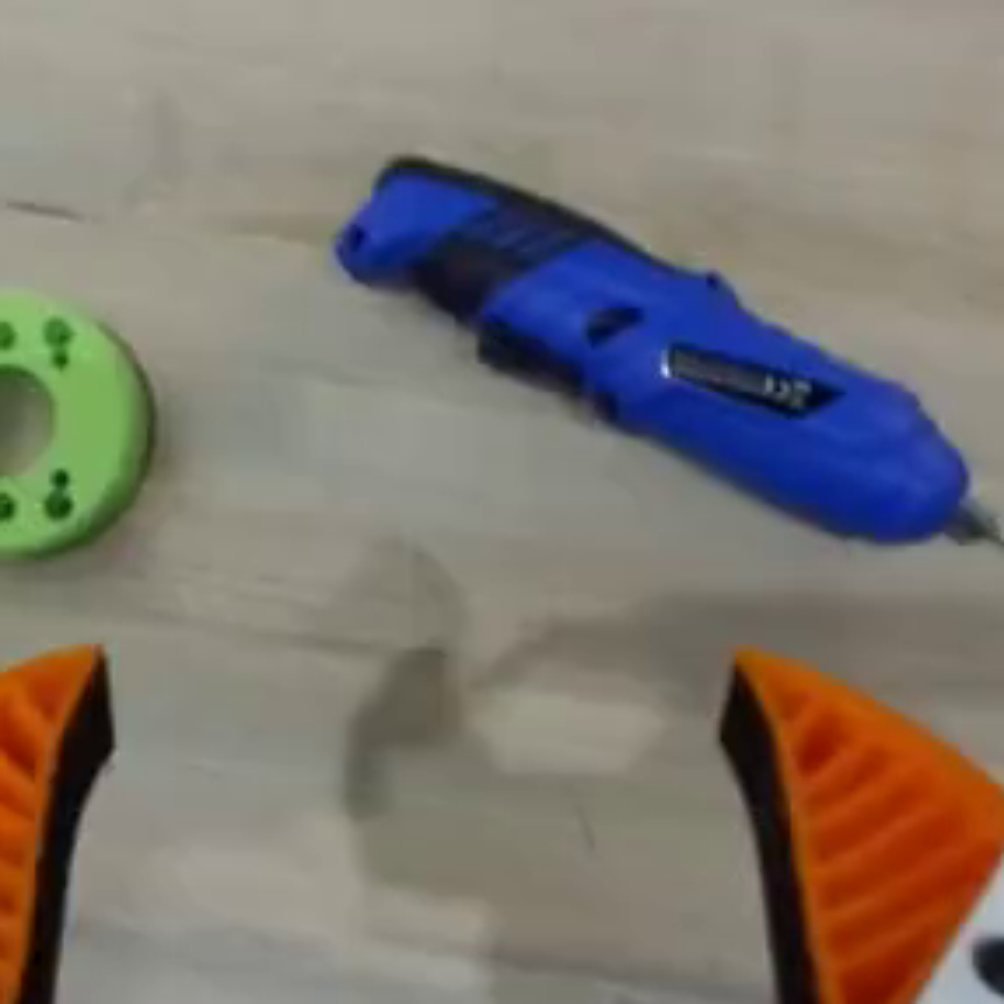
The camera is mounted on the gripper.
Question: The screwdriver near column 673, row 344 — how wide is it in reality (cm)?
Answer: 5.1

